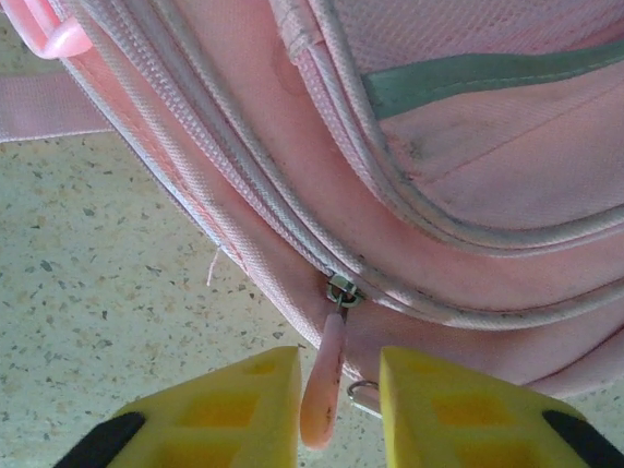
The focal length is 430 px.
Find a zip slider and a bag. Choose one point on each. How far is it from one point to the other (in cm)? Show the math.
Zip slider: pixel (319, 405), depth ≈ 8.8 cm
Bag: pixel (428, 134), depth ≈ 9.2 cm
Difference across the image ≈ 6.1 cm
Depth difference = 9.2 - 8.8 = 0.4 cm
Straight-line distance = √(difference across the image² + depth difference²) = √(6.1² + 0.4²) = 6.1 cm
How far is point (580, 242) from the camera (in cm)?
11.1
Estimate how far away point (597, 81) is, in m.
0.100
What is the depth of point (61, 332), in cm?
17.0
